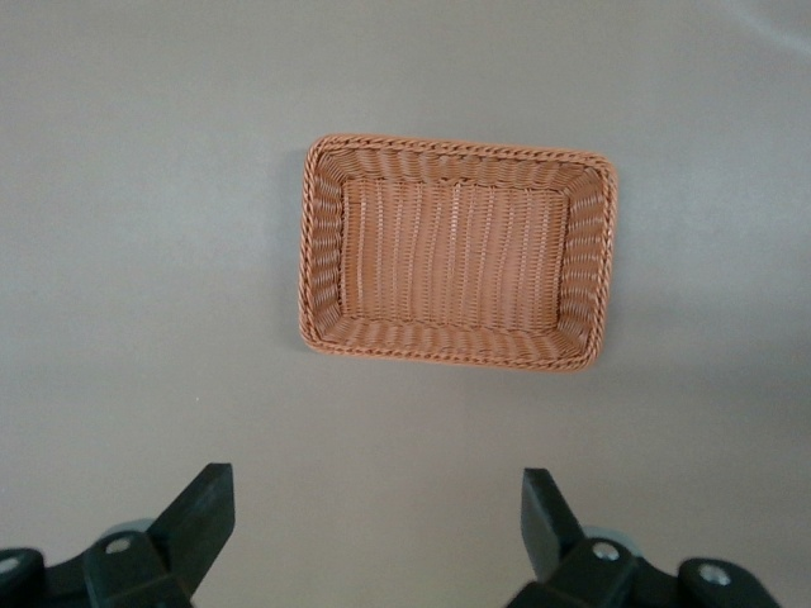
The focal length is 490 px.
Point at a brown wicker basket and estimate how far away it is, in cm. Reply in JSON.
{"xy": [451, 252], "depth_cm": 60.0}
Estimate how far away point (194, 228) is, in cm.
60.6
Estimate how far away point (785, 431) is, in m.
0.62
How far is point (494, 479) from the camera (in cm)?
63.5
